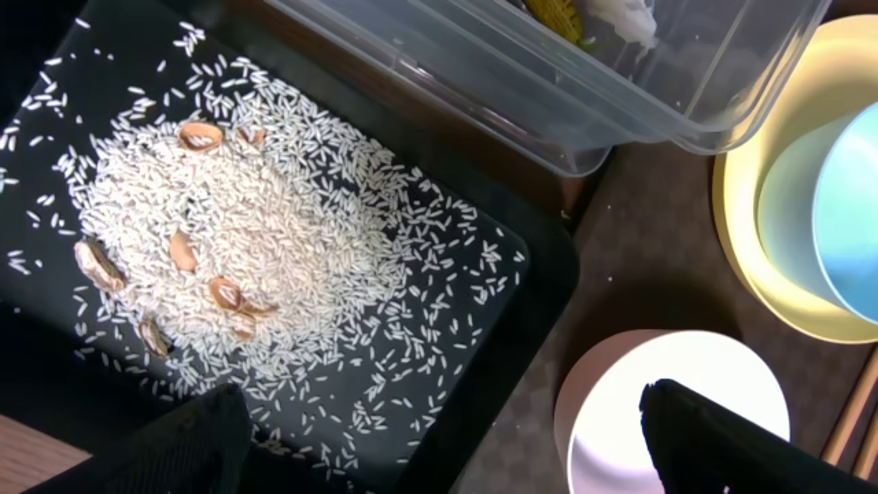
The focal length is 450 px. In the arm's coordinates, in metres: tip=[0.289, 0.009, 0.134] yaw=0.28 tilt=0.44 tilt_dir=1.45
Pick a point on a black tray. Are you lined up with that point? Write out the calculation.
Black tray: pixel (516, 335)
Spot straight below the gripper: (392, 297)
Offset right in the picture ~ 0.063 m
Offset up in the picture ~ -0.019 m
Picture right, in the arm's axes = (cos(yaw), sin(yaw)) = (cos(0.28), sin(0.28)) = (0.961, 0.276)
Picture up, in the arm's axes = (-sin(yaw), cos(yaw)) = (-0.276, 0.961)
Move = offset right * picture right + offset up * picture up = 0.063 * (0.961, 0.276) + (-0.019) * (-0.276, 0.961) = (0.066, -0.001) m
Goal = tip + move = (0.289, 0.009) + (0.066, -0.001) = (0.355, 0.008) m
Distance to move = sqrt(0.066**2 + (-0.001)**2) = 0.066 m
Lined up (within 0.02 m)? 0.066 >= 0.02, so no
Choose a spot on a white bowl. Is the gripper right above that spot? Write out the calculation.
White bowl: pixel (703, 358)
Spot straight below the gripper: (392, 297)
Offset right in the picture ~ 0.162 m
Offset up in the picture ~ -0.032 m
Picture right, in the arm's axes = (cos(yaw), sin(yaw)) = (cos(0.28), sin(0.28)) = (0.961, 0.276)
Picture up, in the arm's axes = (-sin(yaw), cos(yaw)) = (-0.276, 0.961)
Move = offset right * picture right + offset up * picture up = 0.162 * (0.961, 0.276) + (-0.032) * (-0.276, 0.961) = (0.165, 0.014) m
Goal = tip + move = (0.289, 0.009) + (0.165, 0.014) = (0.454, 0.023) m
Distance to move = sqrt(0.165**2 + 0.014**2) = 0.166 m
Lined up (within 0.02 m)? 0.166 >= 0.02, so no
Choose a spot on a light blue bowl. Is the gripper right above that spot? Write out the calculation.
Light blue bowl: pixel (810, 242)
Spot straight below the gripper: (392, 297)
Offset right in the picture ~ 0.203 m
Offset up in the picture ~ 0.031 m
Picture right, in the arm's axes = (cos(yaw), sin(yaw)) = (cos(0.28), sin(0.28)) = (0.961, 0.276)
Picture up, in the arm's axes = (-sin(yaw), cos(yaw)) = (-0.276, 0.961)
Move = offset right * picture right + offset up * picture up = 0.203 * (0.961, 0.276) + 0.031 * (-0.276, 0.961) = (0.187, 0.086) m
Goal = tip + move = (0.289, 0.009) + (0.187, 0.086) = (0.476, 0.095) m
Distance to move = sqrt(0.187**2 + 0.086**2) = 0.206 m
Lined up (within 0.02 m)? 0.206 >= 0.02, so no
